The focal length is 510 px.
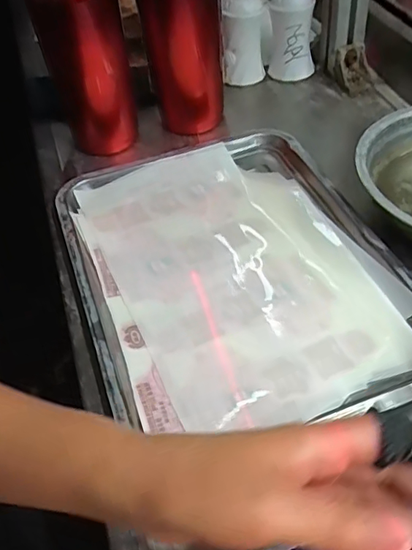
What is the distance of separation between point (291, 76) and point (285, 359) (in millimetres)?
453

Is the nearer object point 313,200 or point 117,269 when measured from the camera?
point 117,269

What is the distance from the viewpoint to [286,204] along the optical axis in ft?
1.643

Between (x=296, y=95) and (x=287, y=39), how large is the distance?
0.067m

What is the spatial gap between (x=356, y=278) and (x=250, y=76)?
374mm

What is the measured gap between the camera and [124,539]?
302 mm

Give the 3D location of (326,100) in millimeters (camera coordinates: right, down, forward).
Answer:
(151, -217, 644)

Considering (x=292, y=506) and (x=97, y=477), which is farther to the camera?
(x=97, y=477)

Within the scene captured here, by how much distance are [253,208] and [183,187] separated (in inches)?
3.04

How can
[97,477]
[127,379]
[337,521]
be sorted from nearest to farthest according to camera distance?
[337,521], [97,477], [127,379]

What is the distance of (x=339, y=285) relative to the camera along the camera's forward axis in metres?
0.426

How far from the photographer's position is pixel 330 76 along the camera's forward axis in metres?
0.676

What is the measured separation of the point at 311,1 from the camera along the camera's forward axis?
625 mm

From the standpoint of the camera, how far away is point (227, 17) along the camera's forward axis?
0.629 m

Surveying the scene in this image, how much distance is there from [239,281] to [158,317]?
0.077 meters

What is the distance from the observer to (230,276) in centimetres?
44.6

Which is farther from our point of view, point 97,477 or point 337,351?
point 337,351

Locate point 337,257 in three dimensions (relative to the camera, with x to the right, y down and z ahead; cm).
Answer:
(11.8, -1.6, 45.1)

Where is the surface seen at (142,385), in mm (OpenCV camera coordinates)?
(-47, 82, 373)

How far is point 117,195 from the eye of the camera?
53.1 centimetres

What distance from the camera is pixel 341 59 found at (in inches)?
25.87

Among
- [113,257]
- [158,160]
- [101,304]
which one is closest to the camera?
[101,304]

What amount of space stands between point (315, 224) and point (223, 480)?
33.0cm
